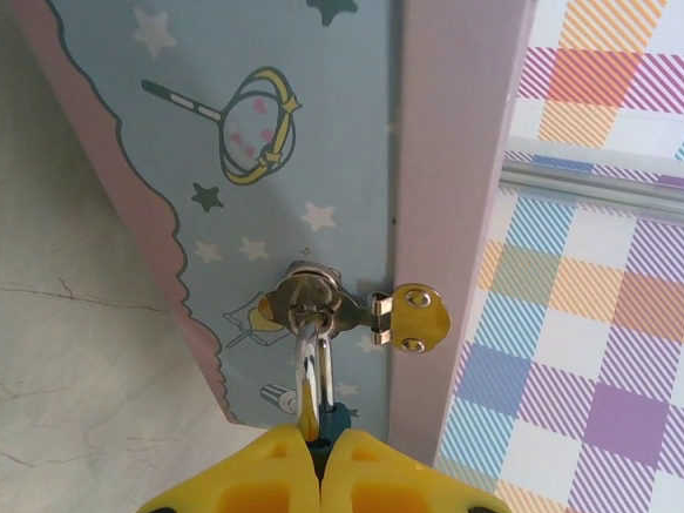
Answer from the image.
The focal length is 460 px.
**Tell me the along-axis distance from the gripper's tips to the gold hasp at (415, 317). Use cm.**
Along the tool axis, the gold hasp at (415, 317) sits beyond the tool tip by 1.5cm.

**In the image, to point at the gold hasp at (415, 317), up or down for the end effector?**
Pointing the TCP at the gold hasp at (415, 317) means moving it in the image up.

**lateral delta fingertips to the gold hasp at (415, 317)
Use cm.**
I need to move sideways to line up with the gold hasp at (415, 317), and the move is 2.0cm right.

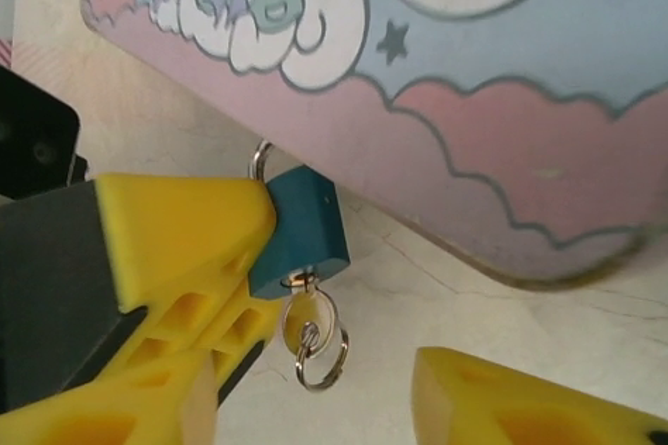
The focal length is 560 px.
**Tell me the along-axis distance from the gripper's tips to the key at (303, 324). Use cm.**
Along the tool axis, the key at (303, 324) sits beyond the tool tip by 2.5cm.

